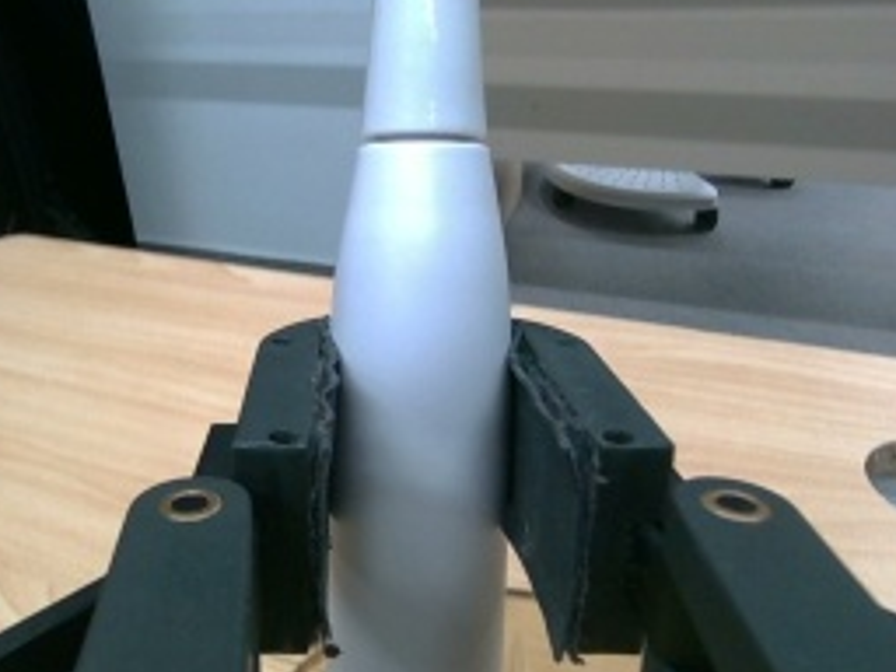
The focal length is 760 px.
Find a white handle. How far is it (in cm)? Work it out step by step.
Pixel: (418, 442)
Endpoints: (333, 334), (508, 337)
Apparent size = sqrt((508 - 333)^2 + (337 - 334)^2) = 175 px
Physical size: about 2.3 cm
Distance = focal length * physical size / apparent size = 760 * 2.3 / 175 = 10.0 cm
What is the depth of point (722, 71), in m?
1.140
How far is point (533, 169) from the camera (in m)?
1.980
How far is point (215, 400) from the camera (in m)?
0.352
